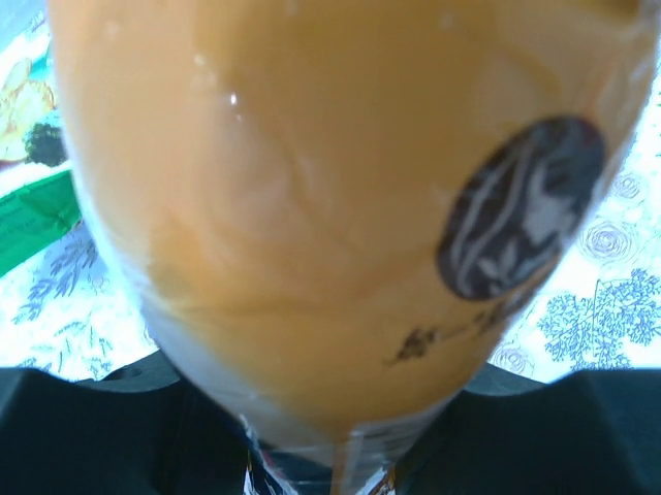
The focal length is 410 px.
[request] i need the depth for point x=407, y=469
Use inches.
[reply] 3.2 in
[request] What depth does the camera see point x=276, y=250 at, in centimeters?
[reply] 4.8 cm
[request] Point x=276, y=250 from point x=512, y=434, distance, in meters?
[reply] 0.036 m
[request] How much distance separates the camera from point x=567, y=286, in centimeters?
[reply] 26.5 cm
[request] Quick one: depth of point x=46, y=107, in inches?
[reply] 10.0 in
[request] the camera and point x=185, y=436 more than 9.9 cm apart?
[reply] no
